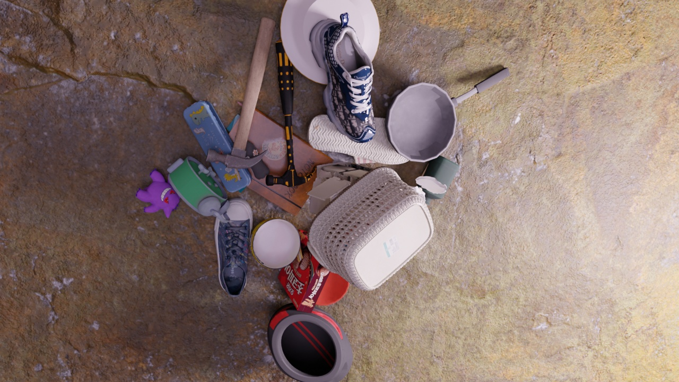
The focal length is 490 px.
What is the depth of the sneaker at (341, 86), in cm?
100.1
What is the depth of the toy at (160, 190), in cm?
106.9
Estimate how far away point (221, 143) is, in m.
1.03
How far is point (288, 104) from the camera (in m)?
1.06
